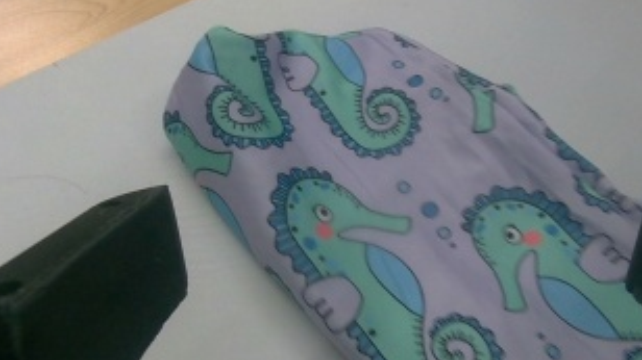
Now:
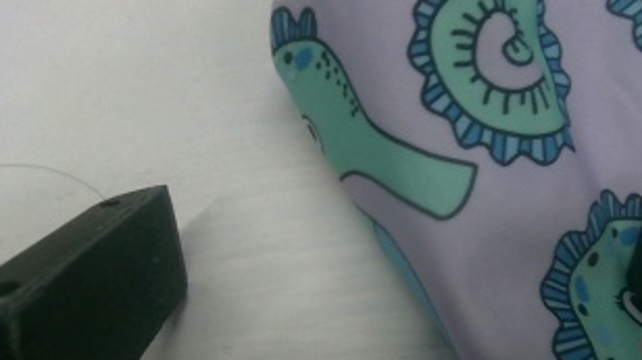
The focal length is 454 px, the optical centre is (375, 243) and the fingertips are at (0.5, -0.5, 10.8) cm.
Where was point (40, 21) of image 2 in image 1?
[54, 113]
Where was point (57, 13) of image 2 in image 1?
[63, 110]
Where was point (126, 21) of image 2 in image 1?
[97, 114]
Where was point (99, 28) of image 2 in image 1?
[83, 117]
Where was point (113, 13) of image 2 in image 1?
[91, 110]
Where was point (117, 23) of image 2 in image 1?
[93, 115]
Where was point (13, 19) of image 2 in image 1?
[41, 112]
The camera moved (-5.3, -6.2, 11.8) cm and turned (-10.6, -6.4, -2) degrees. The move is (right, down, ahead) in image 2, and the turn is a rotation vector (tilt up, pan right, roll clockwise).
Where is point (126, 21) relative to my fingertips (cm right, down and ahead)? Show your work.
Same point in image 1: (97, 114)
Lens distortion: small, but the parallax is too slight for a reliable depth
Estimated depth ~ 11.4 cm
Right of the camera = (x - centre x) * depth / focal length = (126 - 375) * 11.4 / 454 = -6.3 cm
Down from the camera = (y - centre y) * depth / focal length = (21 - 243) * 11.4 / 454 = -5.6 cm
Offset = (right, down, depth) - fingertips = (-6.3, -5.6, 11.4) - (0.5, -0.5, 10.8) = (-6.8, -5.1, 0.6) cm
Between the fingers? no
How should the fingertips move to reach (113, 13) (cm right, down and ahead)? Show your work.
Same point in image 1: (91, 110)
Lens distortion: small, but the parallax is too slight for a reliable depth
Estimated depth ~ 11.5 cm
Right of the camera = (x - centre x) * depth / focal length = (113 - 375) * 11.5 / 454 = -6.6 cm
Down from the camera = (y - centre y) * depth / focal length = (13 - 243) * 11.5 / 454 = -5.8 cm
Offset = (right, down, depth) - fingertips = (-6.6, -5.8, 11.5) - (0.5, -0.5, 10.8) = (-7.1, -5.3, 0.7) cm
Between the fingers? no
